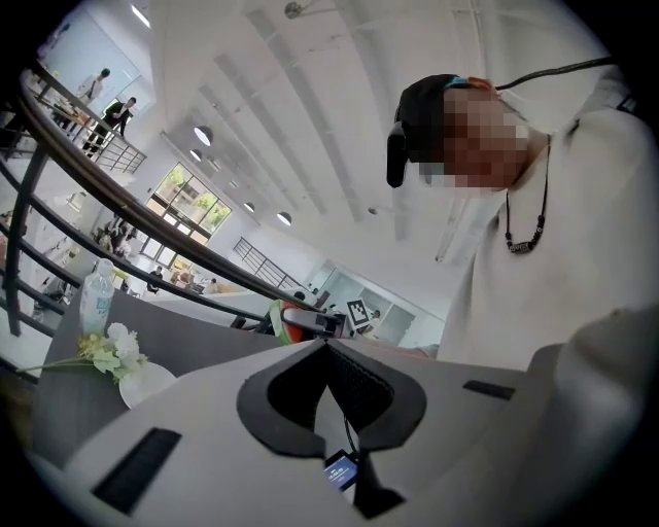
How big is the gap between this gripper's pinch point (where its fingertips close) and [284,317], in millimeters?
161

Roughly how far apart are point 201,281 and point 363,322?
736.8cm

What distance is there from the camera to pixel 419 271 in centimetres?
328.5

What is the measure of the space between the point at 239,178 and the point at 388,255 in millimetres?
5565

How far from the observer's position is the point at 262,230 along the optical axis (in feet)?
20.830

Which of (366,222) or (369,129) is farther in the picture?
(366,222)

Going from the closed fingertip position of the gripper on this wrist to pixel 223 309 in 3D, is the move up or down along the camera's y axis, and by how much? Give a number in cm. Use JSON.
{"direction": "down", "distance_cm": 17.6}

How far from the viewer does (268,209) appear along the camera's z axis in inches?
242.18

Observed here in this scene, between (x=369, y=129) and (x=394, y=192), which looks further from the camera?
(x=394, y=192)

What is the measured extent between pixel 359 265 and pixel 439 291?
200.3 centimetres

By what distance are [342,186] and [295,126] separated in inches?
63.56

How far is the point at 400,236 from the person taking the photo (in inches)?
138.57

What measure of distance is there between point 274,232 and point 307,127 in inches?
166.29

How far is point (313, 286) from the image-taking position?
16.411ft

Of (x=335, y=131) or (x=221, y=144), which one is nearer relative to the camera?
(x=335, y=131)

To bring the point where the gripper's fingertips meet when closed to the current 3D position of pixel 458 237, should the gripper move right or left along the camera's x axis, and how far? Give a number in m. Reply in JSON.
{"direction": "right", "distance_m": 2.237}

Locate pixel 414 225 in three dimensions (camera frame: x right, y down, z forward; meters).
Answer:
(1.806, -0.790, 2.994)

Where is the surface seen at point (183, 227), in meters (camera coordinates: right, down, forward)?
(-5.587, -1.376, 4.689)

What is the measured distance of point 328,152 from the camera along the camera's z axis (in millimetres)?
2630

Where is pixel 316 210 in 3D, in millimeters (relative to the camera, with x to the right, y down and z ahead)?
(-381, -1724, 4909)

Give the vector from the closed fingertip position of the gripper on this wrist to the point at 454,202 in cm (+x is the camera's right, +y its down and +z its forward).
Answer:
(175.1, -90.9, 163.9)

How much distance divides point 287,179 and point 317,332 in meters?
4.823

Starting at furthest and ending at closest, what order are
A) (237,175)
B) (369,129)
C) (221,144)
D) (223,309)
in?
(237,175) → (221,144) → (369,129) → (223,309)

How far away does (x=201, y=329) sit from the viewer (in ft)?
1.546

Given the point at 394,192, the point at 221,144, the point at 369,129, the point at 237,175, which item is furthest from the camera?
the point at 237,175

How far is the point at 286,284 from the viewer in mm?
4734

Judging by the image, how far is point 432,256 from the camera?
3.227 m
